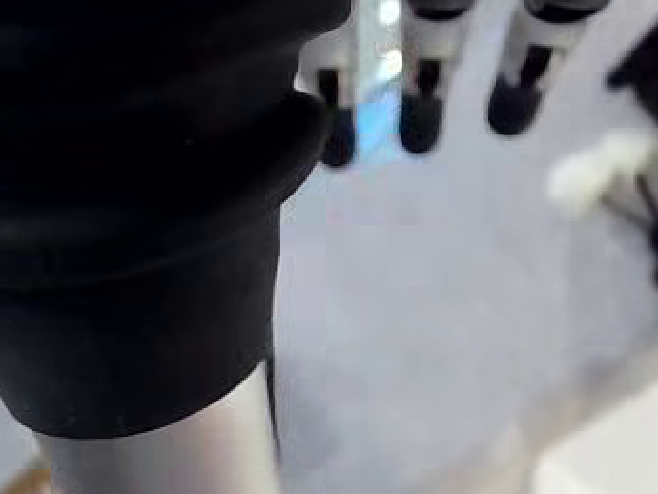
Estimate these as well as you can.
### How far away from the viewer does the spot at pixel (x=609, y=220) sit?
That's 405 millimeters.

### I'd like to know the distance between the spot at pixel (x=538, y=264) and the spot at pixel (x=645, y=82).
Straight line: 151 millimeters.

### Which is farther from the spot the photo was taken from, the spot at pixel (x=493, y=384) or the spot at pixel (x=645, y=82)?
Looks like the spot at pixel (x=493, y=384).

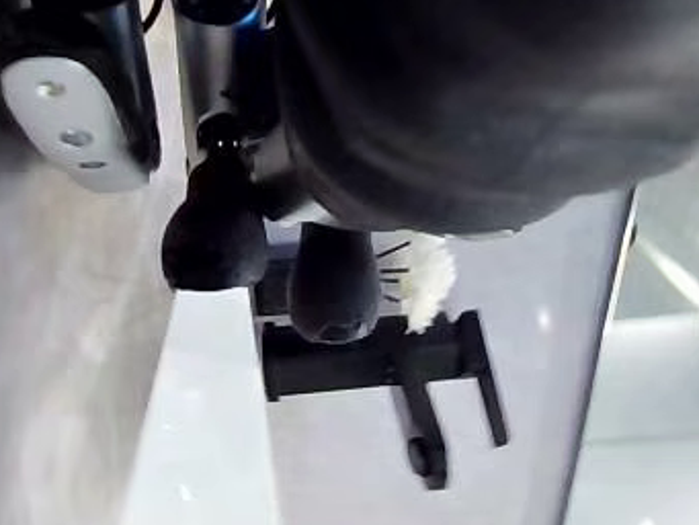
### How far away from the viewer does the spot at pixel (x=27, y=456) sit?
That's 129 millimeters.

### I'd like to know the distance between the spot at pixel (x=574, y=152) and the spot at pixel (x=333, y=103).
Straight line: 27 millimeters.

### Which is farther from the spot the photo was taken from, the spot at pixel (x=556, y=167) or the spot at pixel (x=58, y=115)?
Looks like the spot at pixel (x=58, y=115).

